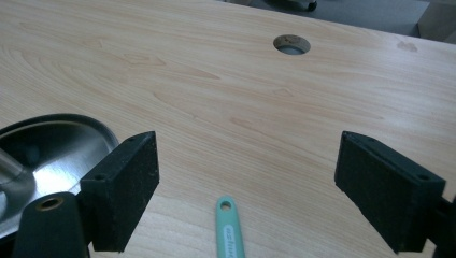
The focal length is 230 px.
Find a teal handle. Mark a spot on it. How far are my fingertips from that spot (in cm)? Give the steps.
Where the fingertips would meet: pixel (246, 142), depth: about 11.2 cm
Teal handle: pixel (229, 228), depth: about 16.0 cm
Ahead = object depth - fingertip depth = 16.0 - 11.2 = 4.8 cm
Right of the fingertips: about -0.7 cm
Down from the fingertips: about 6.2 cm
Straight-line distance = sqrt(ahead^2 + right^2 + down^2) = sqrt(4.8^2 + (-0.7)^2 + 6.2^2) = 7.9 cm
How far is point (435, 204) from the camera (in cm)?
6.3
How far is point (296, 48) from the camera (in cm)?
30.9
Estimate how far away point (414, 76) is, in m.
0.273
